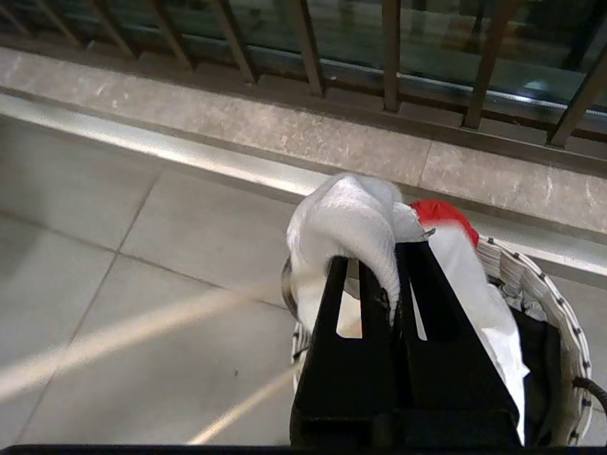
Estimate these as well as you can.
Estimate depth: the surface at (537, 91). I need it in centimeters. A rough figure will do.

Roughly 54 cm.

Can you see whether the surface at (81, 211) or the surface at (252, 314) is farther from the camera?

The surface at (81, 211).

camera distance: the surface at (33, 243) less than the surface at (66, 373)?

Nope.

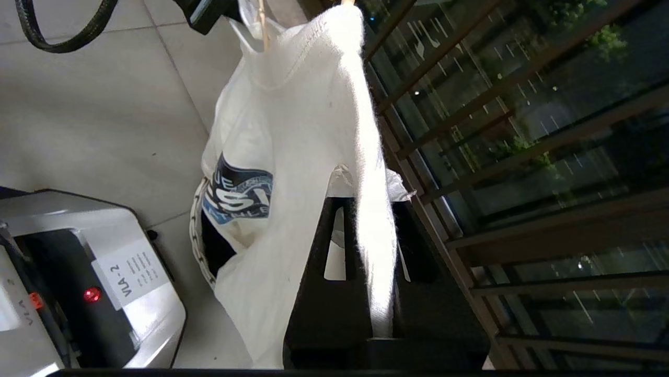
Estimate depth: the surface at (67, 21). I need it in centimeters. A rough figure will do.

Roughly 98 cm.

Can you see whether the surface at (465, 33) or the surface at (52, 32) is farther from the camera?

The surface at (52, 32).

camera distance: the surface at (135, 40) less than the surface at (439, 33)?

Nope.

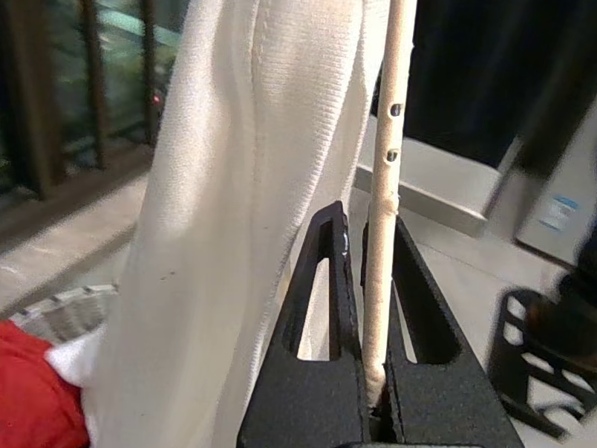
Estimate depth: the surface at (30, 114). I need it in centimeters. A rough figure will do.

Roughly 73 cm.

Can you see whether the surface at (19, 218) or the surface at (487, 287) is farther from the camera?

The surface at (487, 287).

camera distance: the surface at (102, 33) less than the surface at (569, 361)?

Nope.

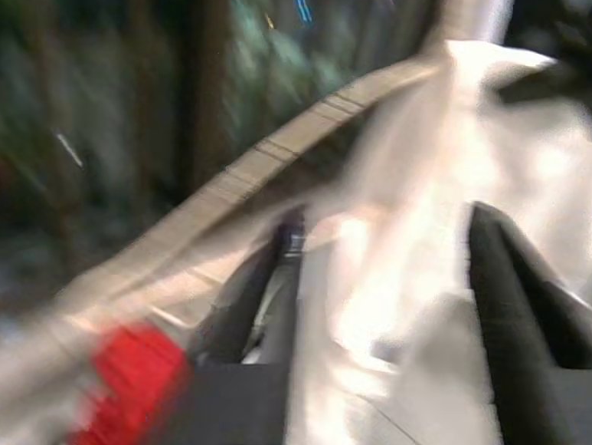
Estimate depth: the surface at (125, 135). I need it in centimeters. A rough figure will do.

Roughly 82 cm.

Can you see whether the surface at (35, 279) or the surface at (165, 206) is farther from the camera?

The surface at (165, 206).

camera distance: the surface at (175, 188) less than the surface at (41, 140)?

Nope.

